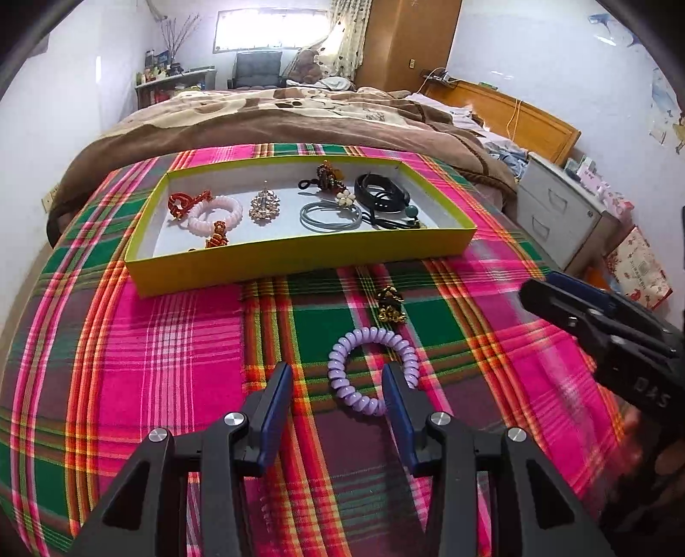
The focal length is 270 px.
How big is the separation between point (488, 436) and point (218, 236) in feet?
0.663

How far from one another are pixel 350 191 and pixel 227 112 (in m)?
0.803

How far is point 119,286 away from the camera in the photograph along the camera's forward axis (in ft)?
0.487

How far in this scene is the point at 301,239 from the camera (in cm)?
16.2

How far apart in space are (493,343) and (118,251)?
32.2 centimetres

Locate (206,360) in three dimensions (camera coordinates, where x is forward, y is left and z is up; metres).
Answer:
(0.128, 0.076, -0.044)

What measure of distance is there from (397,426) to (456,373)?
0.279ft

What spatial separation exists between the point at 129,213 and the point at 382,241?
0.266 m

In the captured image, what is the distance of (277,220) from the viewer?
0.224 meters

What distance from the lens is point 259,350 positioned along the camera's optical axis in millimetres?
139

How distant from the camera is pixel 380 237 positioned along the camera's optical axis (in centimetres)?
18.3

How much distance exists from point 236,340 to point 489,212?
1.188 ft

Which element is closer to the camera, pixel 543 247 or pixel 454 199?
pixel 454 199

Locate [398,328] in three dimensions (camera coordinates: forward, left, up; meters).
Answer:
(0.167, -0.037, -0.032)

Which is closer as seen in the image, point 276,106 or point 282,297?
point 282,297

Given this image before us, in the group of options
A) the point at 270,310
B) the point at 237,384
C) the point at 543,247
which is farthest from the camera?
the point at 543,247

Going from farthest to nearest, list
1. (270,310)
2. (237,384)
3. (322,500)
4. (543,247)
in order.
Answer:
(543,247)
(270,310)
(237,384)
(322,500)

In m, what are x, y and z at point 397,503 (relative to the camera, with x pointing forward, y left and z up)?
(0.090, -0.027, -0.106)

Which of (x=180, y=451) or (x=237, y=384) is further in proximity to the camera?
(x=237, y=384)

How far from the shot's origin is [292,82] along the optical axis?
2.002 m

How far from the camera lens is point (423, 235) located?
0.196 meters

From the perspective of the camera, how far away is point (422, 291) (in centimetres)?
19.4

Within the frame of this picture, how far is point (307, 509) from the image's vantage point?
8.4 cm
